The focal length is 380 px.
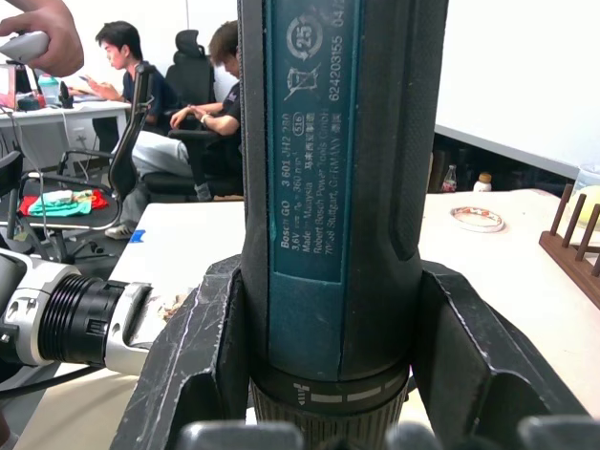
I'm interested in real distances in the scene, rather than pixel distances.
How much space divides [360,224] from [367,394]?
3.6cm

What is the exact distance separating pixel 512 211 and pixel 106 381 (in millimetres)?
668

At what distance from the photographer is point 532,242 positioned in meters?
0.56

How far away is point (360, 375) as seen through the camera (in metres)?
0.07

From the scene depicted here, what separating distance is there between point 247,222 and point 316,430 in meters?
0.04

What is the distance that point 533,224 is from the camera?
62.4cm

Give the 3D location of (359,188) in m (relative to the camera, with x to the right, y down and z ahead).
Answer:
(0.010, -0.006, 0.061)

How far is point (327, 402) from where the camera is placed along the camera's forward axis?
0.07 metres

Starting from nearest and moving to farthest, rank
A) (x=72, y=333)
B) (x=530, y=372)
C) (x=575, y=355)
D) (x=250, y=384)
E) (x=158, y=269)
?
(x=530, y=372) < (x=250, y=384) < (x=72, y=333) < (x=575, y=355) < (x=158, y=269)

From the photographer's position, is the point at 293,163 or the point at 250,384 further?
the point at 250,384

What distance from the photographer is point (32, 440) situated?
0.26 m

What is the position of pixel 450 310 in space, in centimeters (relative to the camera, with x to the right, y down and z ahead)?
(2.7, 1.5, 6.7)

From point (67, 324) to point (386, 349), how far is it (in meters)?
0.22

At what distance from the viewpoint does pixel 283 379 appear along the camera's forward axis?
0.248 ft

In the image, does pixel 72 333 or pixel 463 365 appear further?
pixel 72 333

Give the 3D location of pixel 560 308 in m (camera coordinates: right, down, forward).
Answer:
(0.290, 0.093, 0.416)

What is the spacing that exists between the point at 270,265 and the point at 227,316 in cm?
1.2

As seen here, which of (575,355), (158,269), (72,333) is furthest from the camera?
(158,269)

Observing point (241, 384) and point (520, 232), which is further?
point (520, 232)

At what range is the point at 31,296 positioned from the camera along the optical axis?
22.5cm

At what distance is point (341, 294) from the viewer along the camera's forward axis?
0.07 m

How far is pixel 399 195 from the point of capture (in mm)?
64

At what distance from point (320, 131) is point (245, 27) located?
0.83 inches
